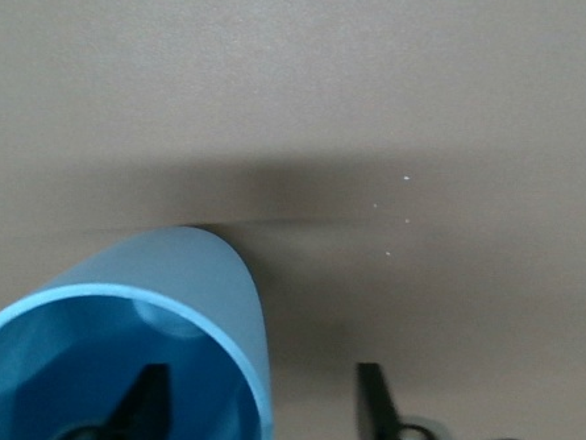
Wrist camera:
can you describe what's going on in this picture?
a blue cup is at the lower left, with its open rim facing the camera, against a plain greyish-beige surface. dark gripper fingers poke in at the bottom, one of them overlapping the cup's opening. there are also a few tiny white specks and a soft shadow on the surface.
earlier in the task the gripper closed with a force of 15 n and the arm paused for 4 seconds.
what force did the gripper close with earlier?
it closed with a force of 15 n.
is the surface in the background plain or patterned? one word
plain
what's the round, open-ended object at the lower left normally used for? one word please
drinking
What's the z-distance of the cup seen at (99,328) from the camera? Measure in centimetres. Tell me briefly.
Close to 20.6 cm.
